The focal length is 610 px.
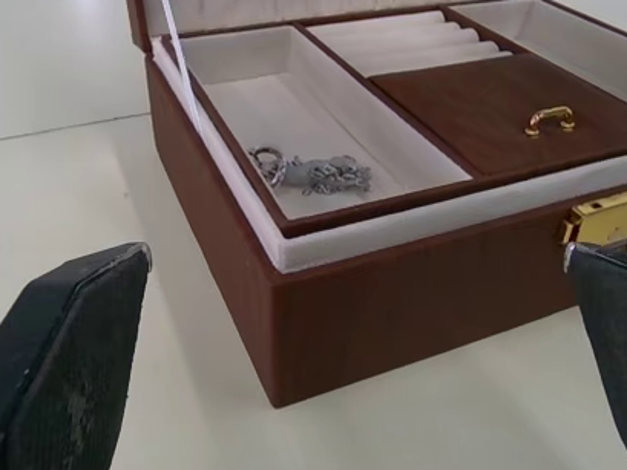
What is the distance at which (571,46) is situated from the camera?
313mm

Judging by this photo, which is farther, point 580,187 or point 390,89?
point 390,89

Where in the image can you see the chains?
(310,169)

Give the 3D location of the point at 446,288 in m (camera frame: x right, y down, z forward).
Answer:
(0.039, 0.016, 0.180)

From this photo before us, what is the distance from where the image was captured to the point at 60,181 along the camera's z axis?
279 millimetres

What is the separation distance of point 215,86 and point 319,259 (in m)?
0.15

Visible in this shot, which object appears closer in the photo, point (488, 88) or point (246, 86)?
point (488, 88)

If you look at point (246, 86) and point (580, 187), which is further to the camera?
point (246, 86)

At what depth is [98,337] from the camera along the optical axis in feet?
0.26

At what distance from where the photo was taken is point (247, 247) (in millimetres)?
165

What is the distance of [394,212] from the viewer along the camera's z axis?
0.17m

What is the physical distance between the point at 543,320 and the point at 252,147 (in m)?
0.12

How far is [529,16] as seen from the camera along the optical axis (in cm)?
33.2

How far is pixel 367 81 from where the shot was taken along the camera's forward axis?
0.23 meters

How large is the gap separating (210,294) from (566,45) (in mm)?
230

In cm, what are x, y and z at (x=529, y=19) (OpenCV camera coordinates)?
(12.1, -12.1, 33.3)

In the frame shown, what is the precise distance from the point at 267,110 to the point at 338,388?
0.416 ft

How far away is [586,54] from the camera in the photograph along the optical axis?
30.6 centimetres
